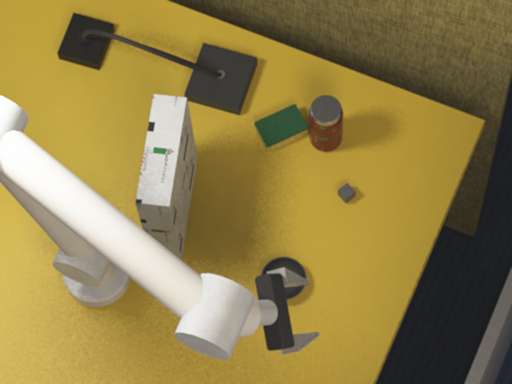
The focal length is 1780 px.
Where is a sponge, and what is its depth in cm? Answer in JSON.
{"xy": [281, 128], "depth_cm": 333.1}
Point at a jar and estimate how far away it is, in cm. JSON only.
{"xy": [326, 123], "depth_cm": 321.9}
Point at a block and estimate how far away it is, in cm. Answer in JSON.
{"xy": [346, 193], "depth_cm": 328.5}
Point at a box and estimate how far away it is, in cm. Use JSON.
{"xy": [167, 172], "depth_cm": 304.4}
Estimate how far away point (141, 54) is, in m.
3.430
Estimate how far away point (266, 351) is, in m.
3.206
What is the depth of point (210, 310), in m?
2.668
